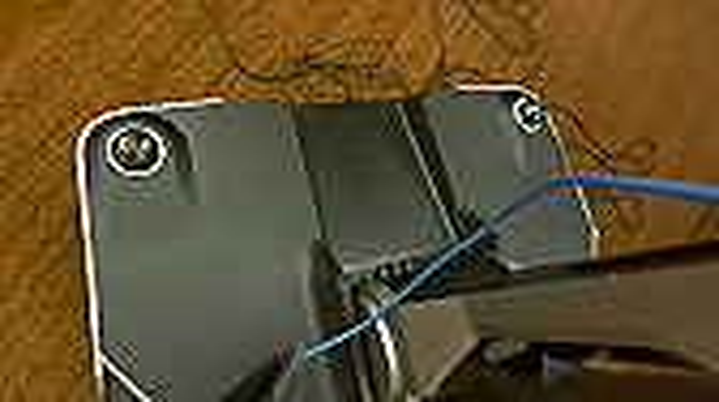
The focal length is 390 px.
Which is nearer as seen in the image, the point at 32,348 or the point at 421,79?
the point at 32,348

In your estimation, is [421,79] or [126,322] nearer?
[126,322]

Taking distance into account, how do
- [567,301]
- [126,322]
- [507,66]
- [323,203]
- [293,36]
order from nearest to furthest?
[567,301], [126,322], [323,203], [293,36], [507,66]

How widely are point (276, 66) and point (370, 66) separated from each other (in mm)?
204

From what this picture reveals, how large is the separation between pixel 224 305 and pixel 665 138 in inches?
50.77

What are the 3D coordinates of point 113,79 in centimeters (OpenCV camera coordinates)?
(-43.0, -21.4, 67.8)

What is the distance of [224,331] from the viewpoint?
384 mm

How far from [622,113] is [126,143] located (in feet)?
3.925

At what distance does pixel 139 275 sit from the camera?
37.5cm

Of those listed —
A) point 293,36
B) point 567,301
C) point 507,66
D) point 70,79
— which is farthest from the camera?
point 507,66

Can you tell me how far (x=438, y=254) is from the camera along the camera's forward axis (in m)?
0.506

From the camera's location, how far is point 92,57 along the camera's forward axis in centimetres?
66.7

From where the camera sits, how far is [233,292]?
1.294 feet

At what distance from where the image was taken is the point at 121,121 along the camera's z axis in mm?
395

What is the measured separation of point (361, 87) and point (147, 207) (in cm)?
55.8

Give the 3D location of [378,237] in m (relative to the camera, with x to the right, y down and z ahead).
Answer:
(0.025, 0.046, 0.486)

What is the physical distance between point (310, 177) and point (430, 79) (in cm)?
55.0

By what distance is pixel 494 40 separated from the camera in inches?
37.61

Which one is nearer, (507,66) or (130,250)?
(130,250)

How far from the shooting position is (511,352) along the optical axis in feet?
1.013

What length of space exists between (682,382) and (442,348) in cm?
14.6

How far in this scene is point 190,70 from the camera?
0.718m

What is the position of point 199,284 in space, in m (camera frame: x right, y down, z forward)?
(-0.161, 0.084, 0.389)
